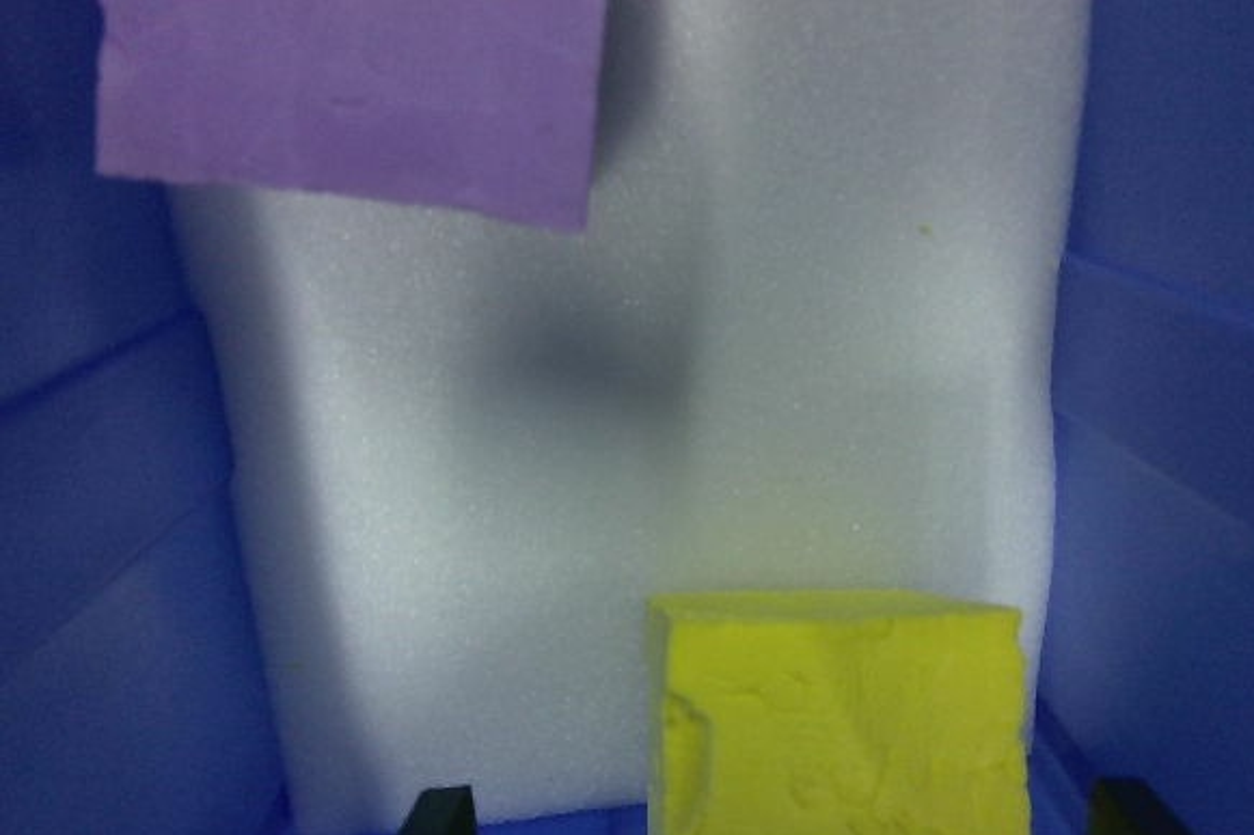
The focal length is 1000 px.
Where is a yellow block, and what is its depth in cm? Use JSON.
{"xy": [842, 779], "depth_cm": 15.9}
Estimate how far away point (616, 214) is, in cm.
19.0
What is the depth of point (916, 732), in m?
0.160
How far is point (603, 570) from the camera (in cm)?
21.2
